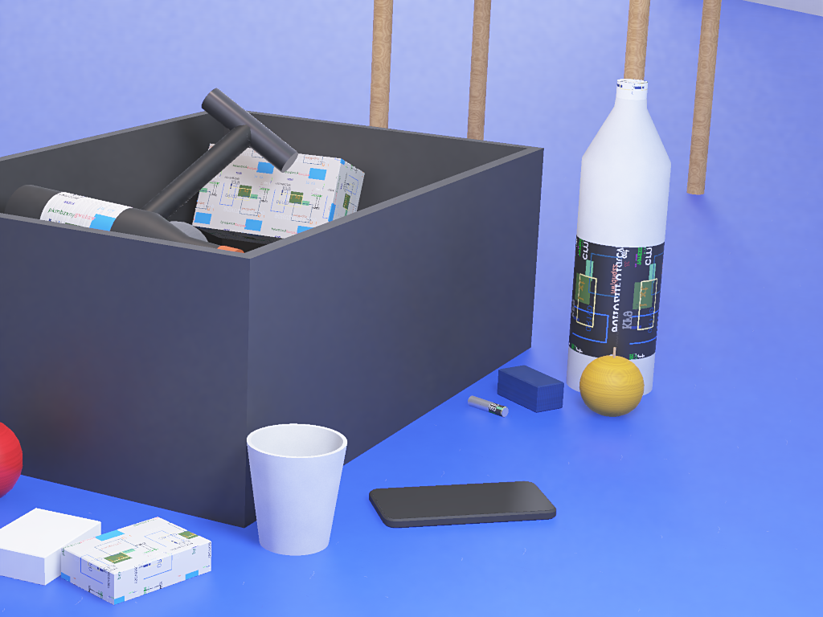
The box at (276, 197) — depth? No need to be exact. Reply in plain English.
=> Its depth is about 1.9 meters.
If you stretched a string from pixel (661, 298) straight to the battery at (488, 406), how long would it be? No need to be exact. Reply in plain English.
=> roughly 0.5 meters
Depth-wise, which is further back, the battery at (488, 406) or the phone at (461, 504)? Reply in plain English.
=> The battery sits farther back.
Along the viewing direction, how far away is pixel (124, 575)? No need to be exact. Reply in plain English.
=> 1.3 meters.
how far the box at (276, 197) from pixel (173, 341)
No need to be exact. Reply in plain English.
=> Estimated: 0.5 meters.
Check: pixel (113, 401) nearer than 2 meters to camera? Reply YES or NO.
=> YES
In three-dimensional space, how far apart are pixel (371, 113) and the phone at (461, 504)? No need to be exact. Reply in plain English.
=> My estimate is 1.2 meters.
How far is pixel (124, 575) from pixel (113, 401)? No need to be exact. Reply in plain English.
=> Roughly 0.2 meters.
